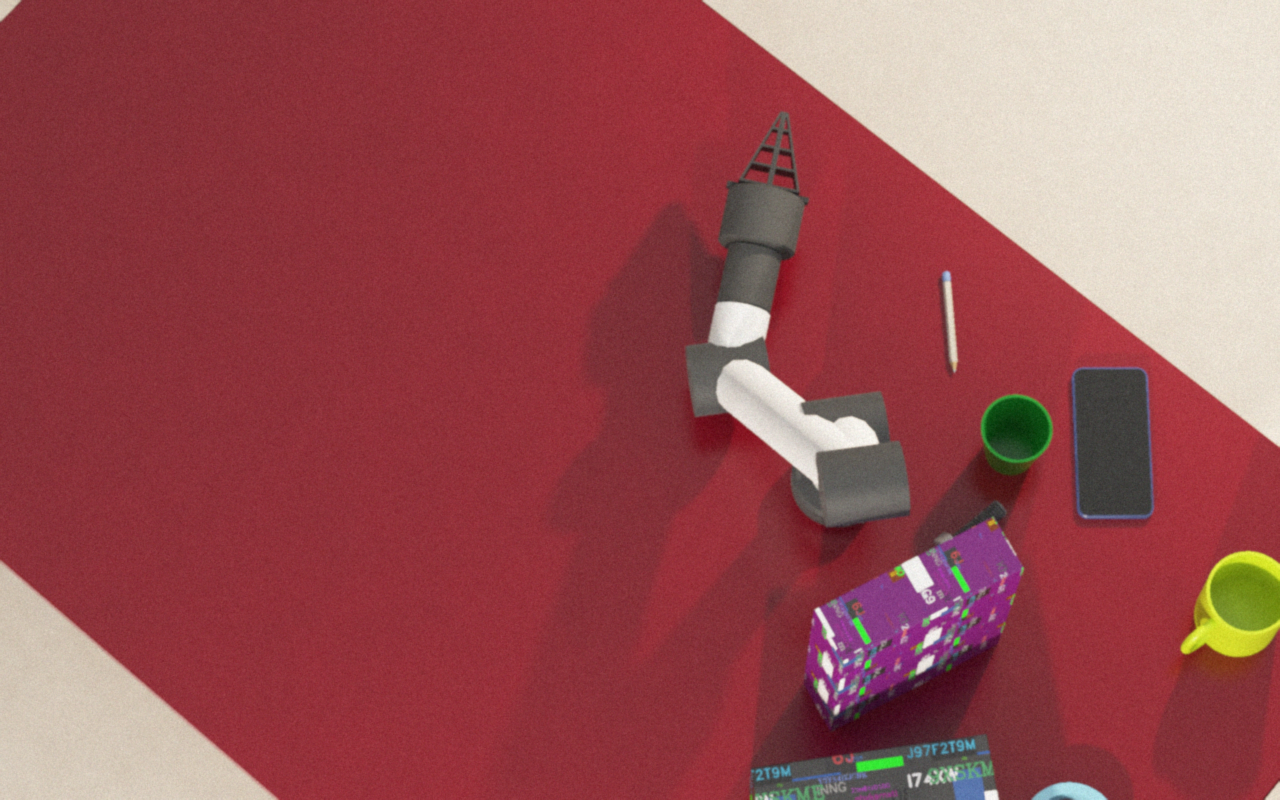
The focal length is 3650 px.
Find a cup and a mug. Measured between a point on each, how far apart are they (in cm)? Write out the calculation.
Cup: at (1015, 433), depth ≈ 373.8 cm
Mug: at (1238, 606), depth ≈ 367.8 cm
Difference in the image plane ≈ 27.9 cm
Depth difference = 373.8 - 367.8 = 6.0 cm
Straight-line distance = sqrt(difference in the image plane^2 + depth difference^2) = sqrt(27.9^2 + 6.0^2) = 28.5 cm
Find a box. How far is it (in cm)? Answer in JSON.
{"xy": [911, 623], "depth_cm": 338.8}
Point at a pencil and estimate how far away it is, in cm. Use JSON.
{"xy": [950, 320], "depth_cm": 377.3}
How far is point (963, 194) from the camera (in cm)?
463.0
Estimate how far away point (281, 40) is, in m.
3.887
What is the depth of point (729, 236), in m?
3.701
